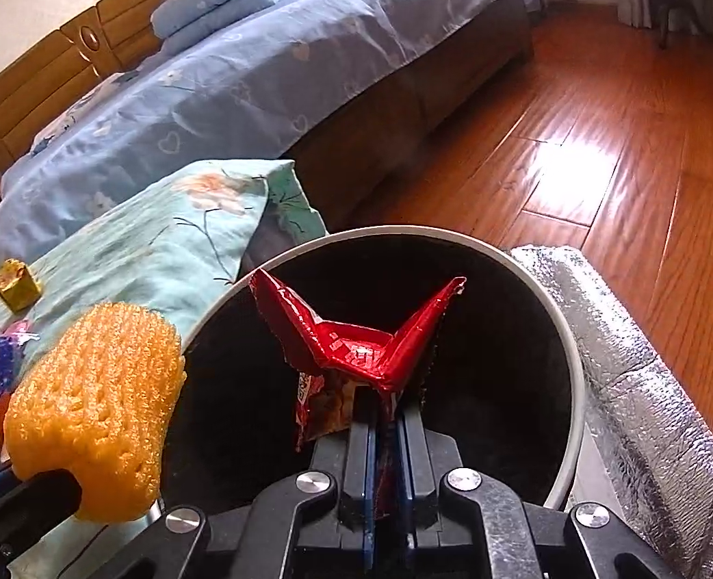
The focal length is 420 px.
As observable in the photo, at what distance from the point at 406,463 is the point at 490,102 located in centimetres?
137.7

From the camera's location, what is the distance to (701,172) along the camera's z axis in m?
0.736

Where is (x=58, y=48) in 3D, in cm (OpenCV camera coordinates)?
(-176.1, -139.2, 169.8)

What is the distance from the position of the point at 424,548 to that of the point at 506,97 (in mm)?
1419

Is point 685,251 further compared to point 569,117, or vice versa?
point 569,117

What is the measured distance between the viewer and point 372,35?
795mm

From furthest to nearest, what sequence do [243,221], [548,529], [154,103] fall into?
[154,103], [243,221], [548,529]

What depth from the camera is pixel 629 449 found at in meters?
0.303

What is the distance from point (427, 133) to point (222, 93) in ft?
2.043

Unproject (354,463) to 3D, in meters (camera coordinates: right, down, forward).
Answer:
(-0.001, 0.037, 0.084)

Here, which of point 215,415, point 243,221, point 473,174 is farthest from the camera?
point 473,174

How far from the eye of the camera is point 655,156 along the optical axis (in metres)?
0.823

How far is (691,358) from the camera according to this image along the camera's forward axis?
0.505 m

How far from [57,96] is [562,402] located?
2705mm

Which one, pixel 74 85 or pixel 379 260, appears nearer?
pixel 379 260

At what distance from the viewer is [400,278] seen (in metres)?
0.236

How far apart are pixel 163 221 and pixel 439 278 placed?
21.4cm

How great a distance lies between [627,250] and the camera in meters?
0.689

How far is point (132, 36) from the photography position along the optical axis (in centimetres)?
198.5

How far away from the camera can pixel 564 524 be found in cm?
6.6

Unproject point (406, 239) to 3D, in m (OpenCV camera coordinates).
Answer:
(0.026, -0.026, 0.223)

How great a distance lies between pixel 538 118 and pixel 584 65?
48.4 cm

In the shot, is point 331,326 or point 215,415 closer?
point 331,326
